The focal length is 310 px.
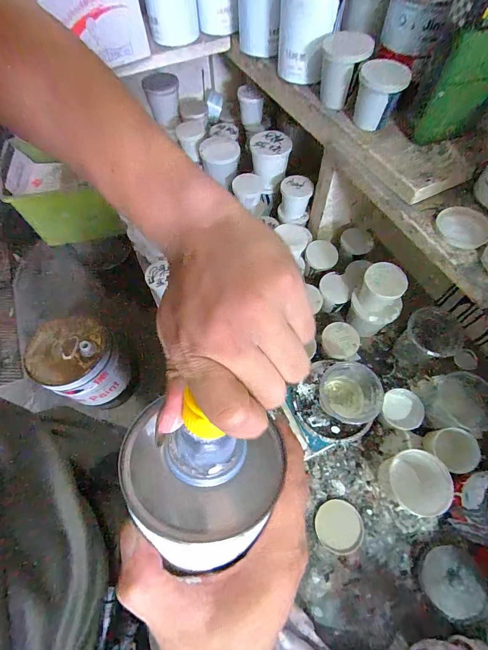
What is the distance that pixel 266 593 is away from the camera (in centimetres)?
16.9

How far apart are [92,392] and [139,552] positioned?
1.05 metres

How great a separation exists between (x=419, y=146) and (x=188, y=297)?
532 mm

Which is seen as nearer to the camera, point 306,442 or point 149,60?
point 306,442

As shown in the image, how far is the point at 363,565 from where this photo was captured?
510mm

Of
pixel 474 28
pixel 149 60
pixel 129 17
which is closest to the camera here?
pixel 474 28

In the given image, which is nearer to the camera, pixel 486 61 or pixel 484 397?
pixel 486 61

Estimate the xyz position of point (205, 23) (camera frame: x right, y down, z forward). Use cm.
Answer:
(-9.8, -77.6, 79.7)

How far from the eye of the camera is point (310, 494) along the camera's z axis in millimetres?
557

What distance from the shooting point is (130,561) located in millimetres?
164

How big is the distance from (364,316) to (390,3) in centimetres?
49.5

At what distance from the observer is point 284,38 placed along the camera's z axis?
57.3cm

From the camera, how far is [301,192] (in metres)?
0.69

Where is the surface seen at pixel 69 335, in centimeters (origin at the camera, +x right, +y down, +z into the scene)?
(-61.1, 3.6, 108.3)

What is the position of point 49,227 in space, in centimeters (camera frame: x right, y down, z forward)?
(-87.7, -44.0, 140.0)

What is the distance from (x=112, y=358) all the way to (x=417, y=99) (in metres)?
1.05

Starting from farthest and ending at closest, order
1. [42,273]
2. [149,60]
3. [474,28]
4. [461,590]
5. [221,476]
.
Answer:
[42,273] → [149,60] → [461,590] → [474,28] → [221,476]

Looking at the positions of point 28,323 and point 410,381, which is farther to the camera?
point 28,323

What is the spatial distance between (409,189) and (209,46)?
0.58 metres

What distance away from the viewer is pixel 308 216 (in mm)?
743

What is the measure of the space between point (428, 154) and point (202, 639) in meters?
0.61

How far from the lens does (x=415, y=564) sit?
49.8 cm

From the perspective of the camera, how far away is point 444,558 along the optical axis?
0.48 meters
